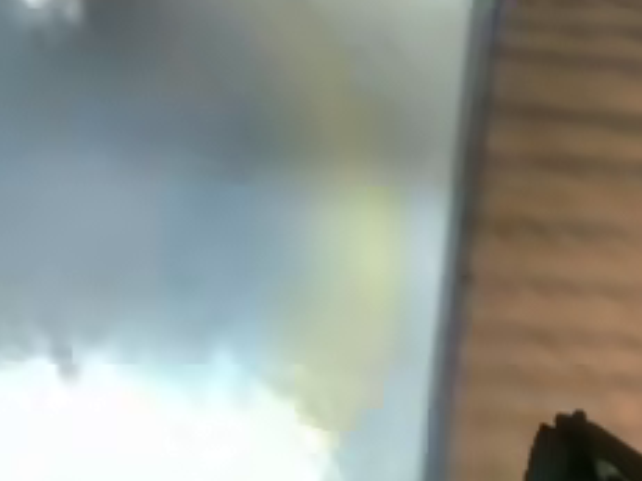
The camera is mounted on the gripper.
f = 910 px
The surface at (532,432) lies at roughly 13.6 cm from the camera.
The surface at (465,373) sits 13.1 cm from the camera.
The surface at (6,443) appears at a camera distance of 12.1 cm.
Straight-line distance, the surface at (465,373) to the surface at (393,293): 1.8 cm.
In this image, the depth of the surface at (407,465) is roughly 13.3 cm.
